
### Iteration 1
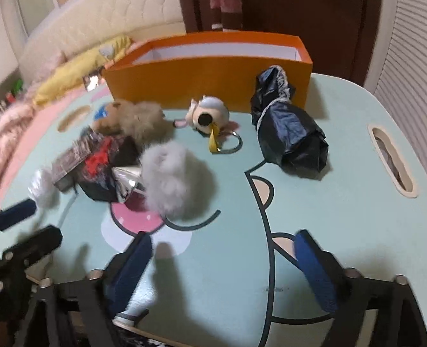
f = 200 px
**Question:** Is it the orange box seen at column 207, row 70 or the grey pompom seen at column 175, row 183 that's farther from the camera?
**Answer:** the orange box


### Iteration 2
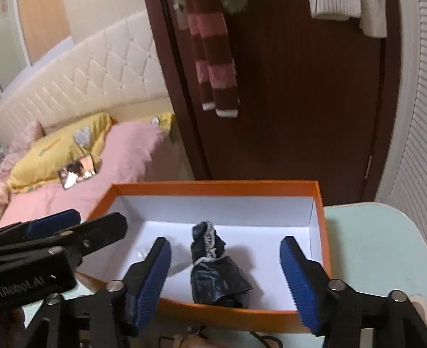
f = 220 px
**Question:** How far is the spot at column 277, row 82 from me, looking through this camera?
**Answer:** 64.3 cm


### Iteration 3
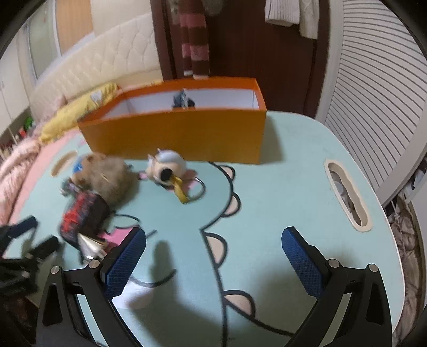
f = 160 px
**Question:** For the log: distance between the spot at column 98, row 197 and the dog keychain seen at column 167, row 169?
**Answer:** 7.7 cm

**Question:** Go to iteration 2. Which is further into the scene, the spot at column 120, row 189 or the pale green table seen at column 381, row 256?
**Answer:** the spot at column 120, row 189

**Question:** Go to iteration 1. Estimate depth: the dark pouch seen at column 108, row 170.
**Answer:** 13.8 cm

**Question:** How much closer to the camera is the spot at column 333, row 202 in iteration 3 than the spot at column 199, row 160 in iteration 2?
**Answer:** 77.5 cm

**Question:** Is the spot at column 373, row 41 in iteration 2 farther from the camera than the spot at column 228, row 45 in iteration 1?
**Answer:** yes

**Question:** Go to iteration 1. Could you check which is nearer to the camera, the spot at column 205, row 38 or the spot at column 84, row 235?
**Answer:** the spot at column 84, row 235

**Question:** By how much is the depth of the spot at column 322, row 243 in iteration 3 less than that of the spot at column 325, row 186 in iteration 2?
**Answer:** 71.8 cm

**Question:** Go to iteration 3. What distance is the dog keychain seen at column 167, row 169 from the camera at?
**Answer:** 14.3 cm

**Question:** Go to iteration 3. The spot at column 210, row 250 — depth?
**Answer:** 11.9 cm

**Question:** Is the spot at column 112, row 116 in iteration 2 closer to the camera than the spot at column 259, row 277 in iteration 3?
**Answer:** no

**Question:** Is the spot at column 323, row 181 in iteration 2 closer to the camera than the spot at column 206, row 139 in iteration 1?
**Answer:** no

